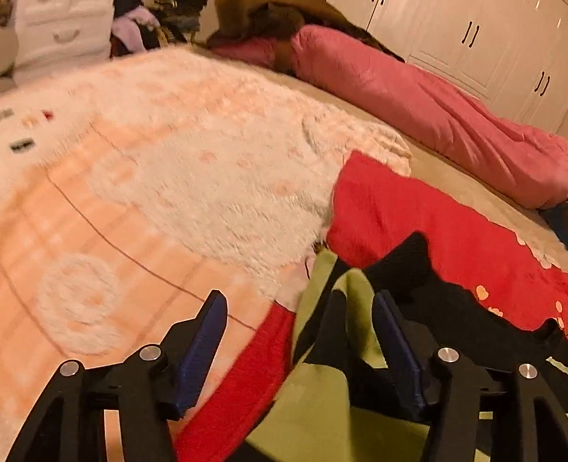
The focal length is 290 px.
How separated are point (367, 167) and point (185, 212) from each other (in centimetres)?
22.4

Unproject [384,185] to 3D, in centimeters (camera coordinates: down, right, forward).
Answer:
(-4.9, 10.9, 30.1)

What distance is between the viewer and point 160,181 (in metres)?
0.25

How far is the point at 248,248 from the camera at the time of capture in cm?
21.8

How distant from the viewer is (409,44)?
1859 millimetres

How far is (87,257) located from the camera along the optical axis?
0.17 m

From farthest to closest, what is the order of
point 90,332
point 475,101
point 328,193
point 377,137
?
point 475,101
point 377,137
point 328,193
point 90,332

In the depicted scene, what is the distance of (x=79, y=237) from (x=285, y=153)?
9.87 inches

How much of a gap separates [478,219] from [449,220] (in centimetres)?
7.9

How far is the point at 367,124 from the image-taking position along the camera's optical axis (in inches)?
21.78

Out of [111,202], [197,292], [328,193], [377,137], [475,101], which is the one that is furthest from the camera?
[475,101]

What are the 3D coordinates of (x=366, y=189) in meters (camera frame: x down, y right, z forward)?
(-0.041, 0.081, 0.278)

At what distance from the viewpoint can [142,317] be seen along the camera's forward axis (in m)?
0.15

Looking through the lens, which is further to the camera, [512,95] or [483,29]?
[512,95]

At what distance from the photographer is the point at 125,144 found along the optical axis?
10.75 inches

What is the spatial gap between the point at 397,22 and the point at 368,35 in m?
1.57

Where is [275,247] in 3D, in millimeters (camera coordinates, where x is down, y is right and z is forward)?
(12, -6, 227)

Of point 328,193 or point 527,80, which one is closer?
point 328,193

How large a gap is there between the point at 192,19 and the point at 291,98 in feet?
5.68

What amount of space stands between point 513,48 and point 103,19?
9.448 feet

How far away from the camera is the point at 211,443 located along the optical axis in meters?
0.11

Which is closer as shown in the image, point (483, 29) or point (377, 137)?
point (377, 137)

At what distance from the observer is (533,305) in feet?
0.82
